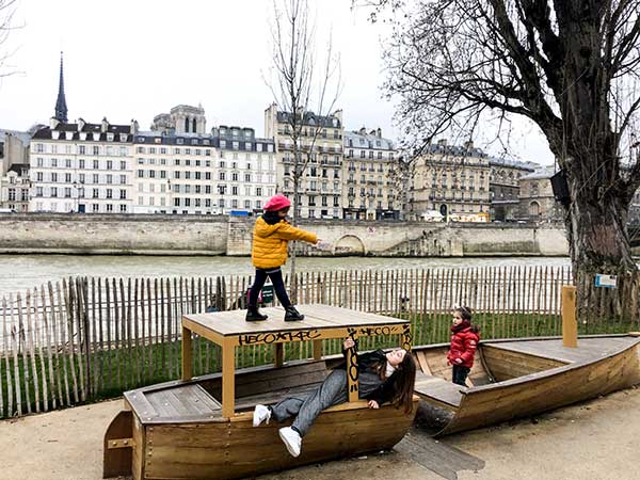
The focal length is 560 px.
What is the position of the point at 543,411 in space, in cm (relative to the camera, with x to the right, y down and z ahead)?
(263, 202, 657)

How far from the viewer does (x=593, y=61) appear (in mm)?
12289

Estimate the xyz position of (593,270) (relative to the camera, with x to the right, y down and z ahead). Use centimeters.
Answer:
(631, 70, 1286)

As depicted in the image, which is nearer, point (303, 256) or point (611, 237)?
point (611, 237)

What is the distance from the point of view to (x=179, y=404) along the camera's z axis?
496 cm

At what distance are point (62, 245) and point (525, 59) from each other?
4776 cm

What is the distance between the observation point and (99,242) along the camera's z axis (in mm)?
51906

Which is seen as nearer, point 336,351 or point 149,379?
point 149,379

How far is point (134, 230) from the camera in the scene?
5284 centimetres

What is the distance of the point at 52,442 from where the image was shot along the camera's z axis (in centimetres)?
582

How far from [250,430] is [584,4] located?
12064 mm

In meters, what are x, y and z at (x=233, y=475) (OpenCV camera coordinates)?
(-0.73, 1.99, 4.71)

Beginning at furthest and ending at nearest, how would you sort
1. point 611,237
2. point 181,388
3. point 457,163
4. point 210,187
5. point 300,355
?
point 210,187, point 457,163, point 611,237, point 300,355, point 181,388

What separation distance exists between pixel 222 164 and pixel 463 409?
75664 mm

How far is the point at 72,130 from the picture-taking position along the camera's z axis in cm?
7681

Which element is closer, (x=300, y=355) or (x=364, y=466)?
(x=364, y=466)

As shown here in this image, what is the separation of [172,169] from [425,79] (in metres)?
65.9

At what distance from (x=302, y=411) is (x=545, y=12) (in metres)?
11.7

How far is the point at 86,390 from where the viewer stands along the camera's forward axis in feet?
24.2

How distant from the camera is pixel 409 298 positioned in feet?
42.1

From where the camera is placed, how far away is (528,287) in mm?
13531

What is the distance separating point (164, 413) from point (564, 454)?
3883mm

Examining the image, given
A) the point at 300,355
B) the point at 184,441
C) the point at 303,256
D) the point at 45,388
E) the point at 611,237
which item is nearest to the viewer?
the point at 184,441
